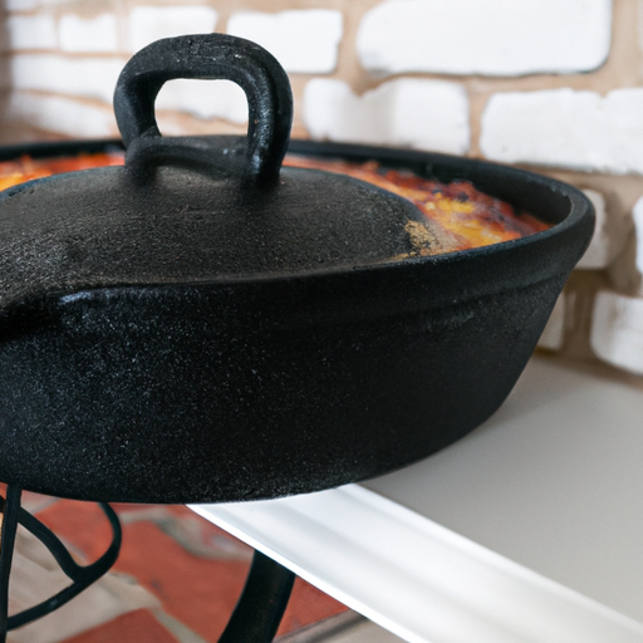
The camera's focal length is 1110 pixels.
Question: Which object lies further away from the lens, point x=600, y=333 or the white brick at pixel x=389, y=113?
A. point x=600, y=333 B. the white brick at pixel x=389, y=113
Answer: B.

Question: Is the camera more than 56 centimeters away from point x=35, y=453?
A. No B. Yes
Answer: B.

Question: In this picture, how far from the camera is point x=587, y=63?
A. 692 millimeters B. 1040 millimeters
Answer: B.

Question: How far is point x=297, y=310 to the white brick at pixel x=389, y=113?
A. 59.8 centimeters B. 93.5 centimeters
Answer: A.

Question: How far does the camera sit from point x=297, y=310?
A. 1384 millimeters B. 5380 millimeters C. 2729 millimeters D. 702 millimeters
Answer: D.

